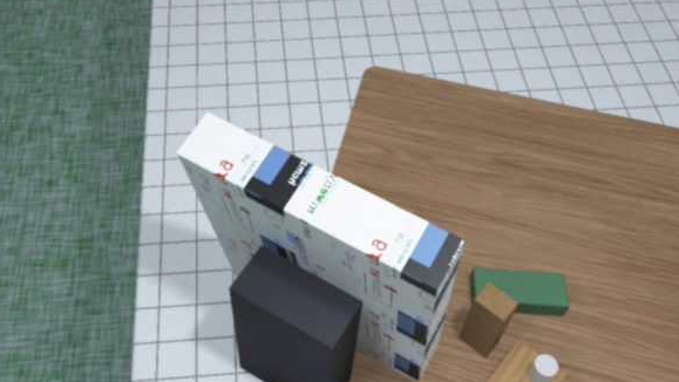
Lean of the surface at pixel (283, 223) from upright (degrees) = 10°
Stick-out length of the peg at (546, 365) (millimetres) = 22 millimeters
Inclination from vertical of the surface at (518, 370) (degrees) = 90°
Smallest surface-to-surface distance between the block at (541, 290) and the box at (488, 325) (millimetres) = 10 millimeters
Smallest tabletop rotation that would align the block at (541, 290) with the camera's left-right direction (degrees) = 3°
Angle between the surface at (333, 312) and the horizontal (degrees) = 0°
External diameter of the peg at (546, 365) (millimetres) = 17 millimeters
